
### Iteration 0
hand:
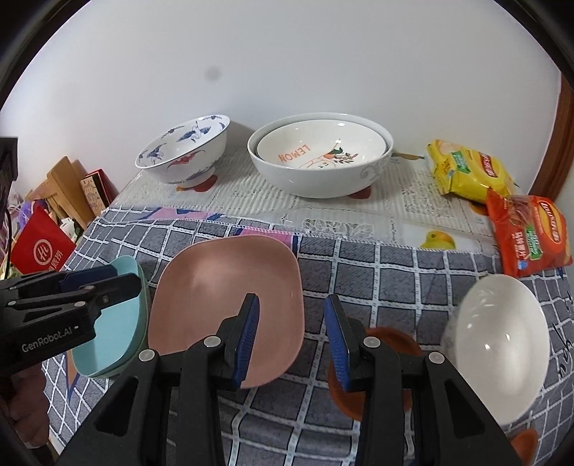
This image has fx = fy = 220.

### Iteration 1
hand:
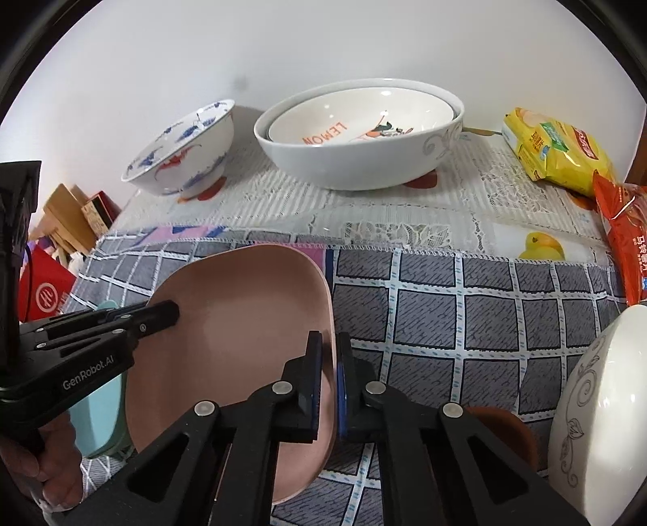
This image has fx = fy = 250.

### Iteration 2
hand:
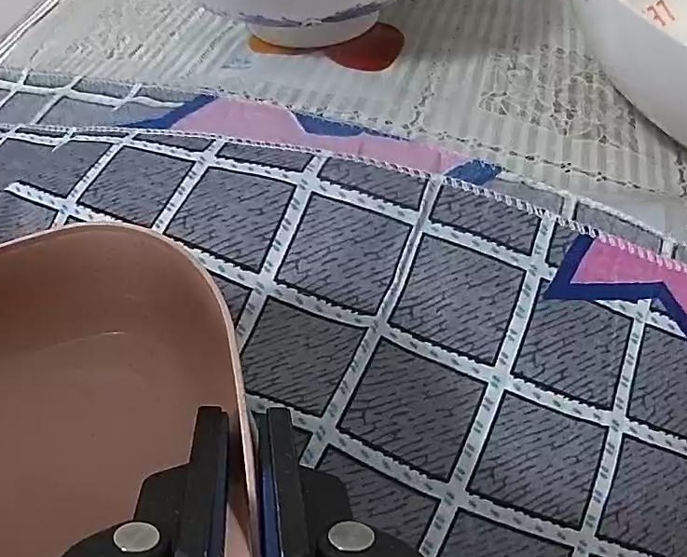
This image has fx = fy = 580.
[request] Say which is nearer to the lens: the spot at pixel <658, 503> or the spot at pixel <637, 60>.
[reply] Checking the spot at pixel <658, 503> against the spot at pixel <637, 60>, the one with less depth is the spot at pixel <658, 503>.
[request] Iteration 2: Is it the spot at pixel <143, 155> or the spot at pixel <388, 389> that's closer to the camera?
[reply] Between the spot at pixel <143, 155> and the spot at pixel <388, 389>, the lens is nearest to the spot at pixel <388, 389>.
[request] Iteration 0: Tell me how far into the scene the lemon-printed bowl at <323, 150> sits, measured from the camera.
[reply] From the lens, the lemon-printed bowl at <323, 150> is about 34.0 cm away.
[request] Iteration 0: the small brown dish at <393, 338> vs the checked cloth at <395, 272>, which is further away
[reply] Between the small brown dish at <393, 338> and the checked cloth at <395, 272>, the object deeper in the scene is the checked cloth.
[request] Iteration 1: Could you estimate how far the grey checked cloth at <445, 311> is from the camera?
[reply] Measured from the camera, the grey checked cloth at <445, 311> is 13.6 cm away.
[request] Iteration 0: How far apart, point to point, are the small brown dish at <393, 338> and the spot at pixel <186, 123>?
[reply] The small brown dish at <393, 338> and the spot at pixel <186, 123> are 48.4 cm apart.
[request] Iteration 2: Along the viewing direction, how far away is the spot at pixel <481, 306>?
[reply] The spot at pixel <481, 306> sits 18.3 cm from the camera.
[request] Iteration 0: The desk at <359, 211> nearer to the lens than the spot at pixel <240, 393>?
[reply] no
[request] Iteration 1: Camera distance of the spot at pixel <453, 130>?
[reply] The scene depth at the spot at pixel <453, 130> is 14.1 cm.
